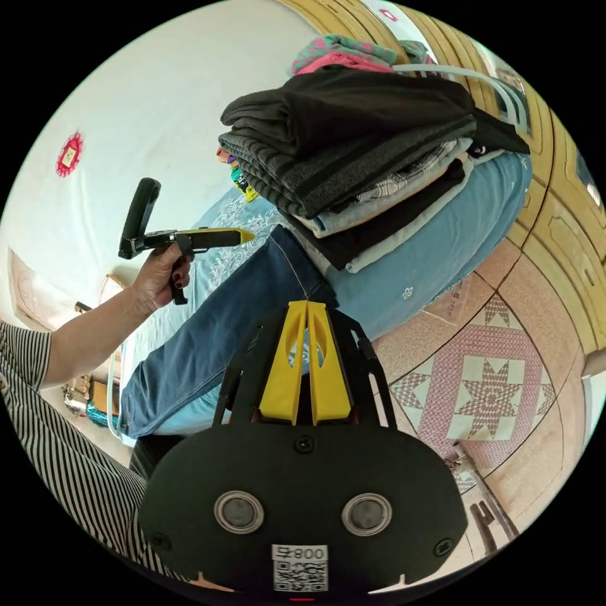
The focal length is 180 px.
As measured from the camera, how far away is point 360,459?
0.132 ft

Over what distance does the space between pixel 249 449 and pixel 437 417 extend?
3.728 feet

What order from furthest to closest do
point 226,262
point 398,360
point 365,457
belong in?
point 398,360, point 226,262, point 365,457

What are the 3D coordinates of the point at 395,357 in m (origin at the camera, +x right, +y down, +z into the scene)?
(0.525, 0.285, 0.931)

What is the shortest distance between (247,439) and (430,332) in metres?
1.144

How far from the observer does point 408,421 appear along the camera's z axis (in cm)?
76.7

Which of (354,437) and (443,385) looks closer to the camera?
(354,437)

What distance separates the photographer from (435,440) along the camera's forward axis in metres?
0.649

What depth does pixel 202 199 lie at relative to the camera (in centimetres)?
93.6

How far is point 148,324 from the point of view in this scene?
1.107m

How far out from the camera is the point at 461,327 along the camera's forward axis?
805 mm

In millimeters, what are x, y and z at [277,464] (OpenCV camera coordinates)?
(-8, 45, 39)

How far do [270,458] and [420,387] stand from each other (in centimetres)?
108.8

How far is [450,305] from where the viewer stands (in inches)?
34.54

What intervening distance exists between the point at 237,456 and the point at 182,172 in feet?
4.275

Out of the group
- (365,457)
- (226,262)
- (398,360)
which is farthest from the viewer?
(398,360)

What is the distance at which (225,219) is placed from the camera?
820 millimetres

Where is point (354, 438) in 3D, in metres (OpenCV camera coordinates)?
(0.016, 0.041, 0.046)

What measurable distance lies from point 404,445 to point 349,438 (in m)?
0.019

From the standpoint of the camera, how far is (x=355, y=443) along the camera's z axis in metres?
0.045

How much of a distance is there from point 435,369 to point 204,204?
176.9 centimetres

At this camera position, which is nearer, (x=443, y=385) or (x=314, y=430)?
(x=314, y=430)
